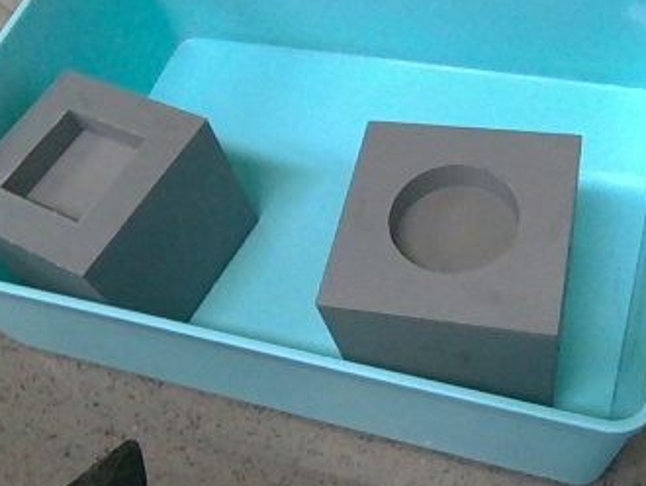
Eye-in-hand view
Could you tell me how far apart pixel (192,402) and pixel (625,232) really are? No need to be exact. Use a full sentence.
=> The distance of pixel (192,402) from pixel (625,232) is about 22cm.
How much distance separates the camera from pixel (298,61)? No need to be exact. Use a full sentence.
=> Pixel (298,61) is at a depth of 48cm.
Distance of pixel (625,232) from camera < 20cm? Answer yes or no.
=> No
